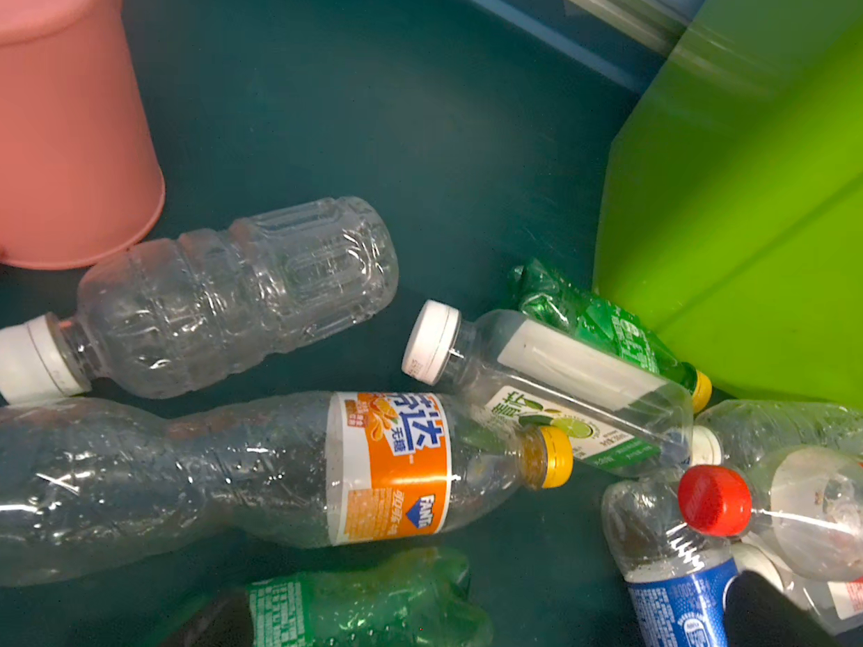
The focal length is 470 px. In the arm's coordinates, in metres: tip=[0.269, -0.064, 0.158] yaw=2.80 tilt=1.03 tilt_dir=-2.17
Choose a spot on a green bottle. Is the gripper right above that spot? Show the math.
Green bottle: at (372, 627)
Where the gripper would land: (374, 607)
Gap right in the picture ≈ 0.000 m
Gap up in the picture ≈ -0.006 m
Picture right, in the arm's axes = (cos(yaw), sin(yaw)) = (cos(2.80), sin(2.80)) = (-0.942, 0.335)
Picture up, in the arm's axes = (-sin(yaw), cos(yaw)) = (-0.335, -0.942)
Move = gap right * picture right + gap up * picture up = 0.000 * (-0.942, 0.335) + (-0.006) * (-0.335, -0.942) = (0.002, 0.006) m
Target = tip + move = (0.269, -0.064) + (0.002, 0.006) = (0.271, -0.058) m
Distance to move = sqrt(0.002^2 + 0.006^2) = 0.006 m
Lined up (within 0.02 m)? 0.006 < 0.02, so yes
